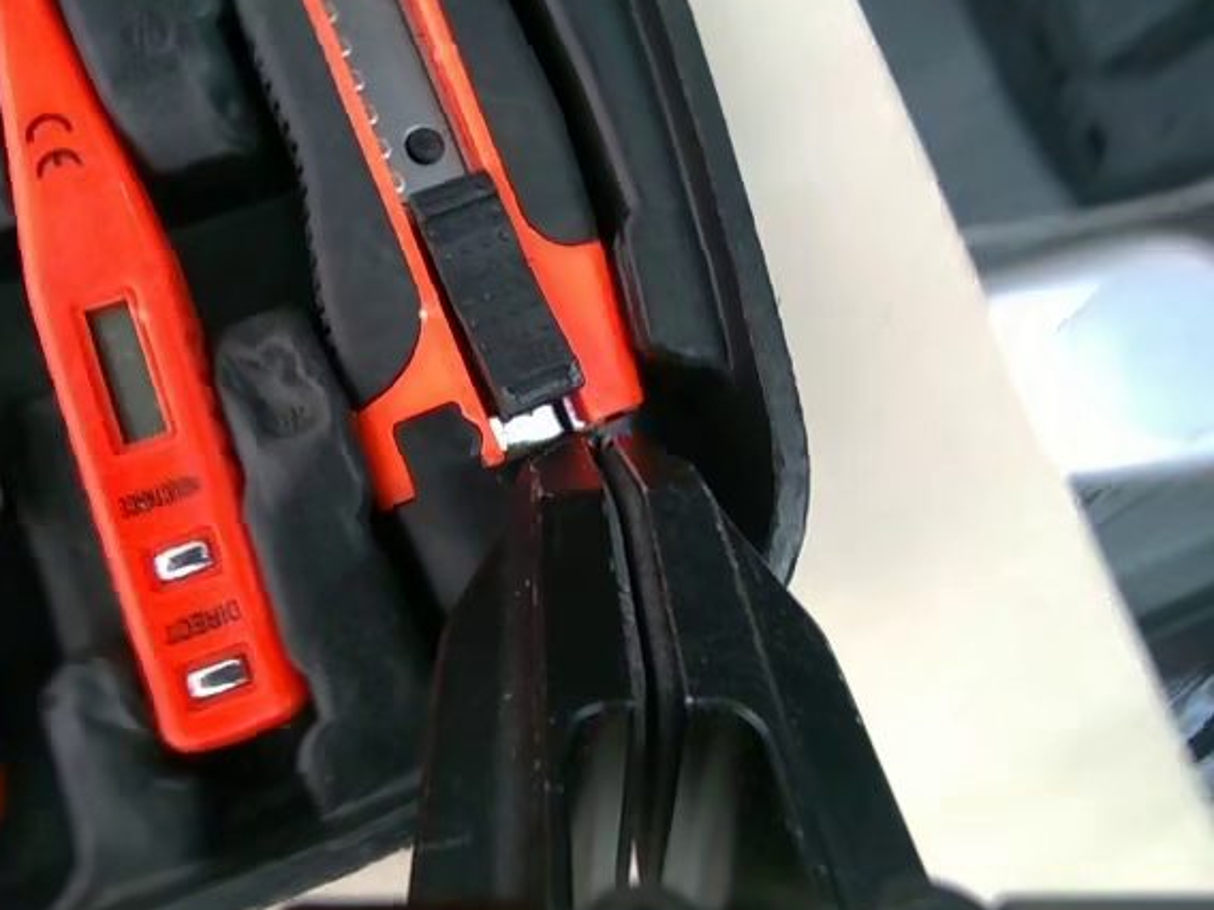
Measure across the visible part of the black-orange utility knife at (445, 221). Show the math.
Real span ~ 3.4 cm
Edge pixels: (316, 260), (580, 182)
Span in the image = sqrt((580 - 316)**2 + (260 - 182)**2) = 275 px
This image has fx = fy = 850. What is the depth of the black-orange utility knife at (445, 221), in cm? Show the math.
Distance from the camera = focal length * real span / span in the image = 850 * 3.4 / 275 = 10.5 cm
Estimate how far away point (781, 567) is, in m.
0.096
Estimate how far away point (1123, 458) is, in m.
0.285
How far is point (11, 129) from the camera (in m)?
0.102
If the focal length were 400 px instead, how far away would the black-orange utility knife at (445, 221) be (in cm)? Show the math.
Distance from the camera = focal length * real span / span in the image = 400 * 3.4 / 275 = 4.9 cm
